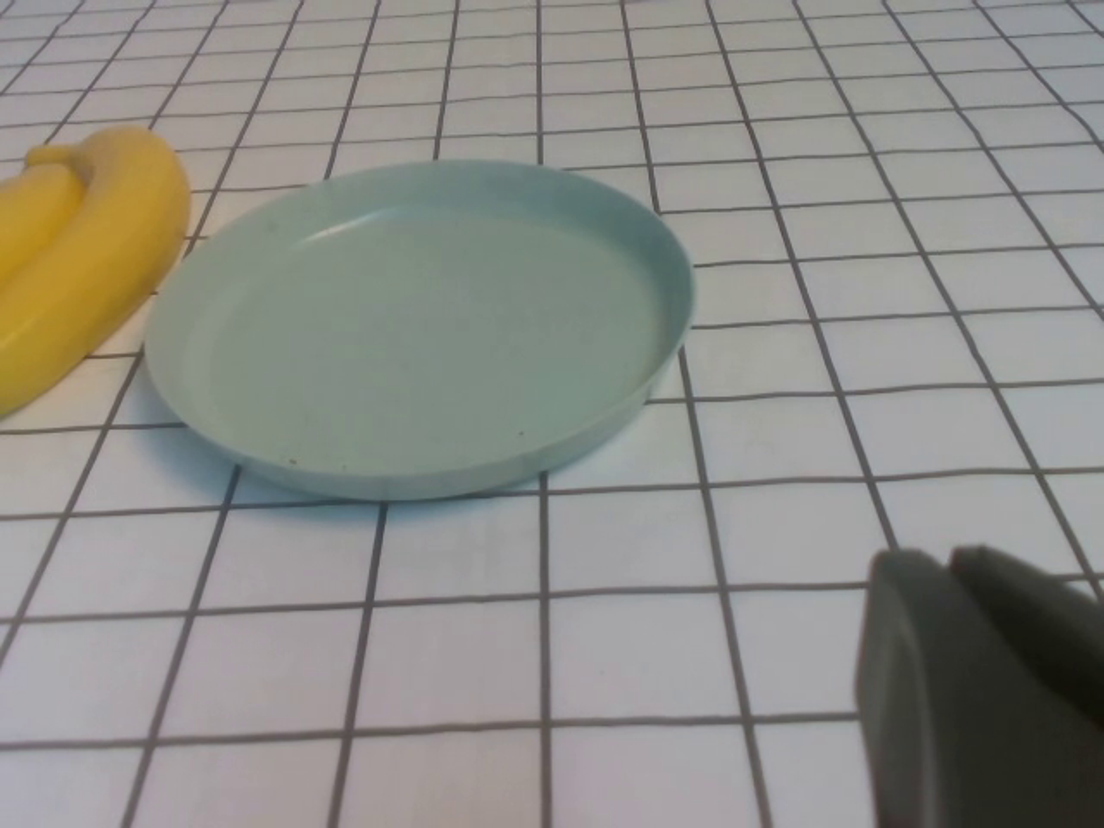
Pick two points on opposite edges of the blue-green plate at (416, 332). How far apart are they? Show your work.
Actual size: about 19.4 cm
Opposite edges: (152, 376), (691, 286)
Apparent size = sqrt((691 - 152)^2 + (376 - 286)^2) = 546 px
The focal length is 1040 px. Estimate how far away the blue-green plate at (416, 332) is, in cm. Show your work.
Depth = focal length * actual size / apparent size = 1040 * 19.4 / 546 = 37.0 cm
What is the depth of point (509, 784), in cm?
25.3
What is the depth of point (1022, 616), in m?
0.10
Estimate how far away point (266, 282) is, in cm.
42.3
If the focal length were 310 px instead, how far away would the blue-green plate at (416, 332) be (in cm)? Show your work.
Depth = focal length * actual size / apparent size = 310 * 19.4 / 546 = 11.0 cm
